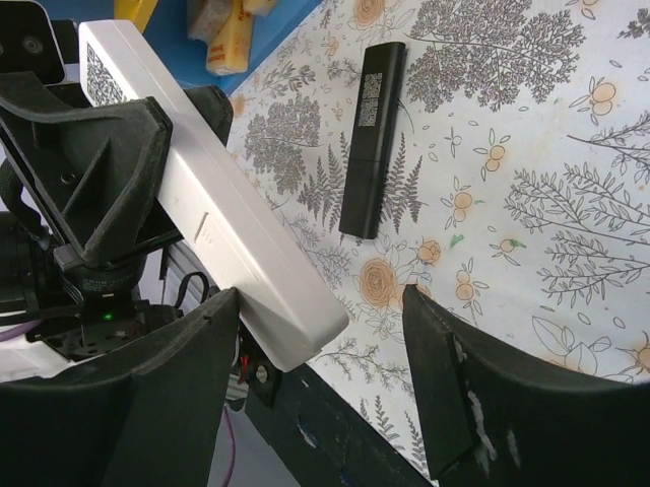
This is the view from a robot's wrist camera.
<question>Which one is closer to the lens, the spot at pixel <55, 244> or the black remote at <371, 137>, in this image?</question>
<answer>the spot at pixel <55, 244></answer>
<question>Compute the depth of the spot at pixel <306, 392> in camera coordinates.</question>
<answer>I'd estimate 40.4 cm.</answer>
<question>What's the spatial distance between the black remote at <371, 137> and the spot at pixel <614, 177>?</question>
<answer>About 16.7 cm.</answer>
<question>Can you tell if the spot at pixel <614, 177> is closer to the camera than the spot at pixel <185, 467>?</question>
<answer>No</answer>
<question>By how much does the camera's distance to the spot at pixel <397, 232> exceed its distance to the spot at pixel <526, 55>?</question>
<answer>The spot at pixel <397, 232> is 7.6 cm farther back.</answer>
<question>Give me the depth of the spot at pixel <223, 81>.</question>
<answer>The depth is 52.7 cm.</answer>
